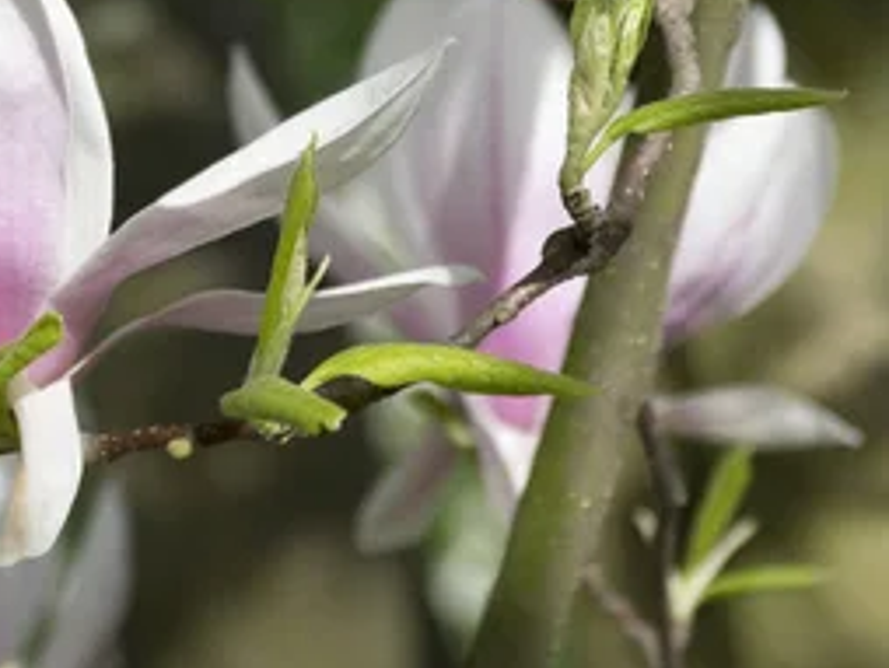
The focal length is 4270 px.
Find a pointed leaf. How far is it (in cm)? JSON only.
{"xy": [442, 372], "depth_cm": 53.3}
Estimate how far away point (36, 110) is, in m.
0.549
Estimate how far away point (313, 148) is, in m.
0.520
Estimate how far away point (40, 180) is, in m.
0.552
